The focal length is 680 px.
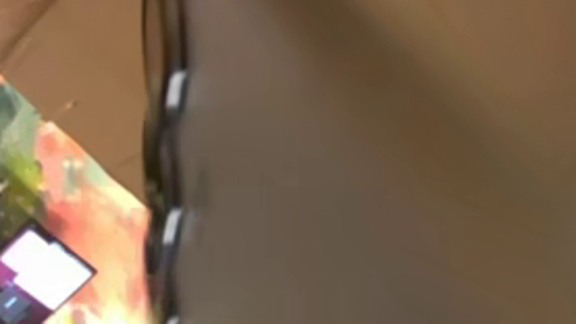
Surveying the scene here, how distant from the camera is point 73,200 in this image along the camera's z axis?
2511 mm

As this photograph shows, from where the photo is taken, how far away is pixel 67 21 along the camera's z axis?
0.901 m

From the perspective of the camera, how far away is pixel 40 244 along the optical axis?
8.049 feet

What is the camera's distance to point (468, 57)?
2.868 ft

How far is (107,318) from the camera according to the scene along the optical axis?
270.3cm

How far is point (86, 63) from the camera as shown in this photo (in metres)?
0.919

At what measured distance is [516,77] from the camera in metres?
0.879
